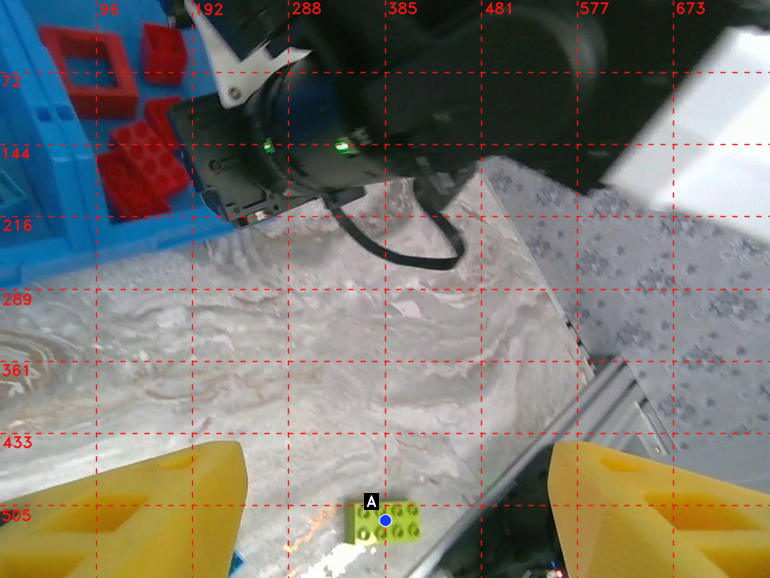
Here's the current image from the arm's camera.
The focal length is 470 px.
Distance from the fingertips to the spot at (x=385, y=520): 0.340 meters.
